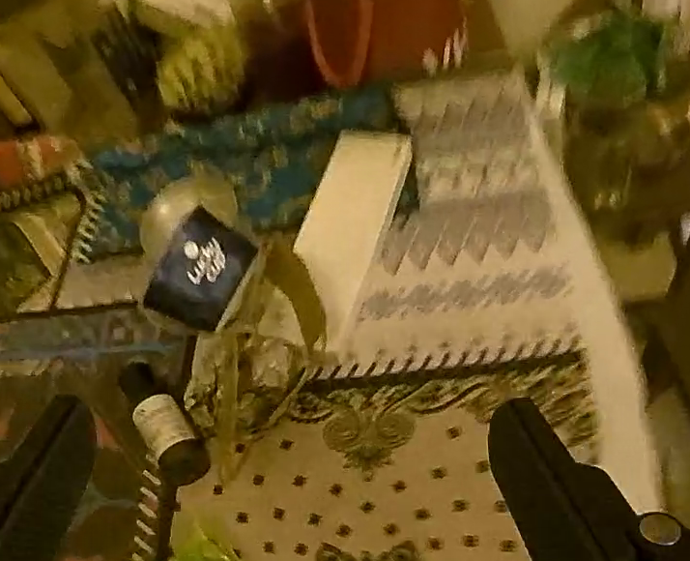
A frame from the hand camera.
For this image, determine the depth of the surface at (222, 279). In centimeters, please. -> 28.3 cm
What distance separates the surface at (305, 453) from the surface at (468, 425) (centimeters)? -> 7.9 cm
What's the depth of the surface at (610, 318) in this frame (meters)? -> 0.279 m
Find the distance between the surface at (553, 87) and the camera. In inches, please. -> 22.7 in
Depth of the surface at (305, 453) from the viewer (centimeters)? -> 28.0 cm
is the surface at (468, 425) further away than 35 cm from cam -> No
